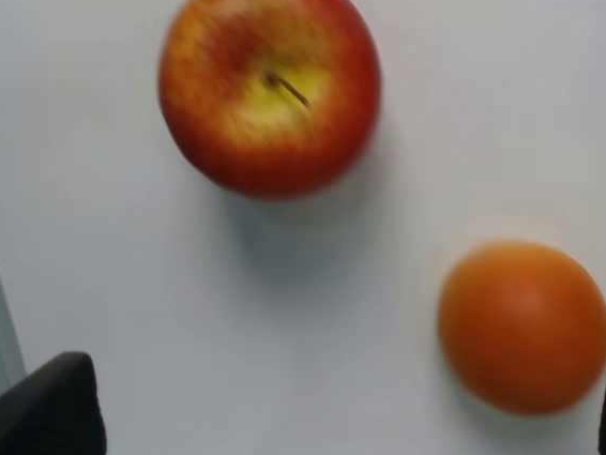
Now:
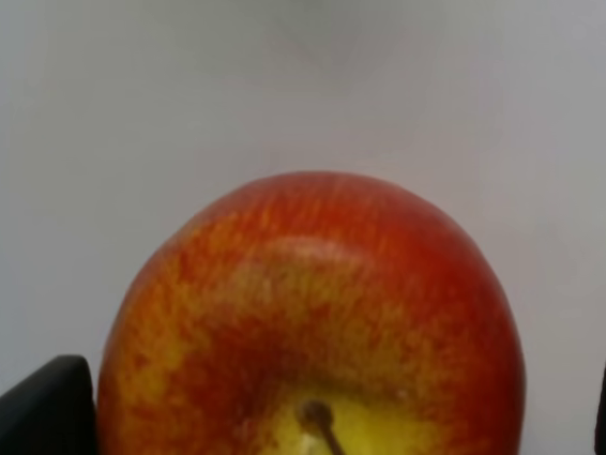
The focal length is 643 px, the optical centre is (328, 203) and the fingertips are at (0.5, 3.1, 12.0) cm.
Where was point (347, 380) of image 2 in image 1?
[284, 52]
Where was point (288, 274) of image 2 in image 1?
out of view
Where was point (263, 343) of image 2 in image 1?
[243, 29]
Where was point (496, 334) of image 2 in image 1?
[358, 34]
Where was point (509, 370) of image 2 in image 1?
[366, 52]
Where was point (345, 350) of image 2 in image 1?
[282, 33]
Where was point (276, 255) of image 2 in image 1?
out of view
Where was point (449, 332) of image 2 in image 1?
[332, 26]
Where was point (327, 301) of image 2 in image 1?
[272, 6]
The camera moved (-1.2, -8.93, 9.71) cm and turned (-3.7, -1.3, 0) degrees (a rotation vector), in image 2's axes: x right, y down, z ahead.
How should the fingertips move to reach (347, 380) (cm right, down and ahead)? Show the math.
Same point in image 1: (284, 52)
Lens distortion: small
Without the rotation = (284, 52) rotated by (3.7, 1.3, 0) degrees = (298, 8)
Shift in y = 8 - 380 = -372 px
Pixels from centre = 8 - 203 = -195 px
Depth = (focal length * move down - pixels from centre * move ahead) / shift = (643 * (-8.93) - (-195) * 9.71) / (-372) = (-5741.99 - (-1893.45)) / (-372) = -3848.54 / (-372) = 10.3 cm
Right of the camera = (x - centre x) * depth / focal length = (347 - 328) * 10.3 / 643 = 0.3 cm
Down from the camera = (y - centre y) * depth / focal length = (380 - 203) * 10.3 / 643 = 2.8 cm
Offset = (right, down, depth) - fingertips = (0.3, 2.8, 10.3) - (0.5, 3.1, 12.0) = (-0.2, -0.3, -1.7) cm
Would the fingertips close on that exact spot? yes
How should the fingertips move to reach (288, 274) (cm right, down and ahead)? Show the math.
Same point in image 1: out of view, so can't triangulate
Depth: about 10.1 cm
Right of the camera = (x - centre x) * depth / focal length = (288 - 328) * 10.1 / 643 = -0.6 cm
Down from the camera = (y - centre y) * depth / focal length = (274 - 203) * 10.1 / 643 = 1.1 cm
Offset = (right, down, depth) - fingertips = (-0.6, 1.1, 10.1) - (0.5, 3.1, 12.0) = (-1.1, -2.0, -1.9) cm
Would the fingertips close on that exact spot? no
